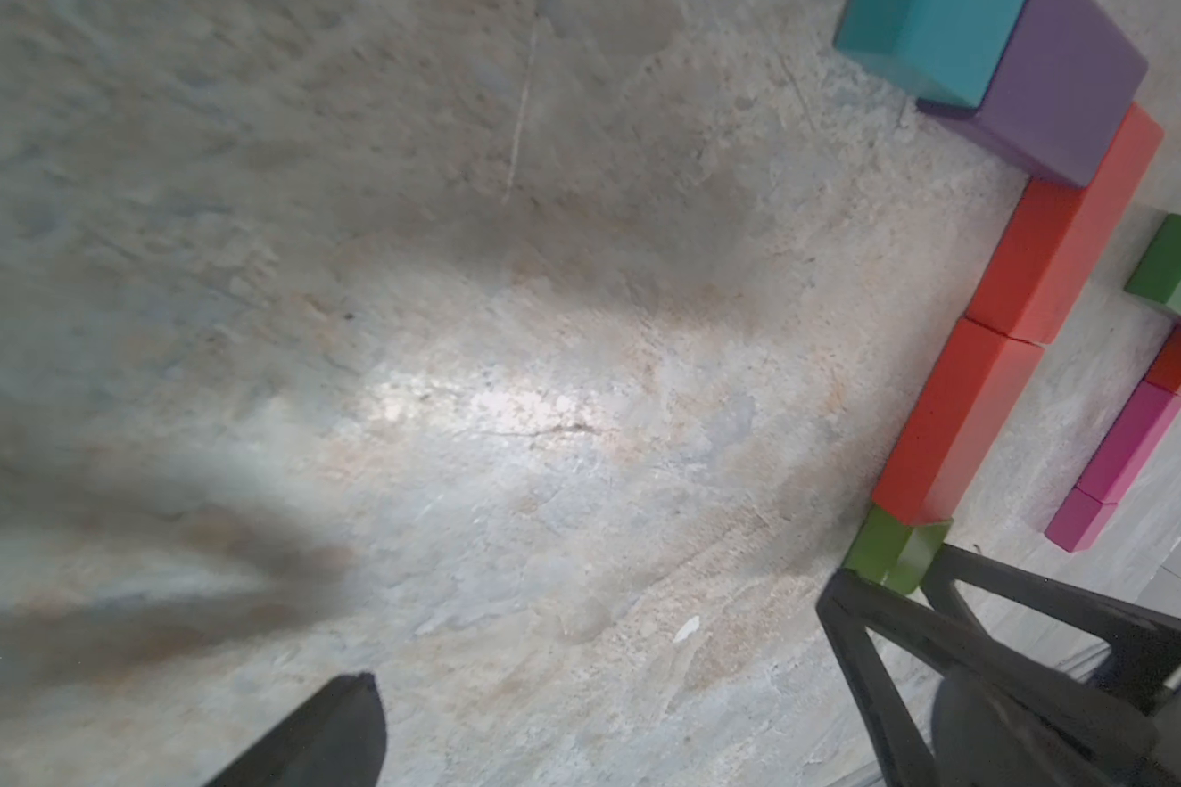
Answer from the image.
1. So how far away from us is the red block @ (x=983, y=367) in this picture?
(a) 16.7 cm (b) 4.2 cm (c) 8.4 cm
a
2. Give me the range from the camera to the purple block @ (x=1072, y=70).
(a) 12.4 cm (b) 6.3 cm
a
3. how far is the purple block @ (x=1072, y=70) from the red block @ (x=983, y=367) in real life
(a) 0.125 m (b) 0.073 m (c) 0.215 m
b
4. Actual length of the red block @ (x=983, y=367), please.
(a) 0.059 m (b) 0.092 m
a
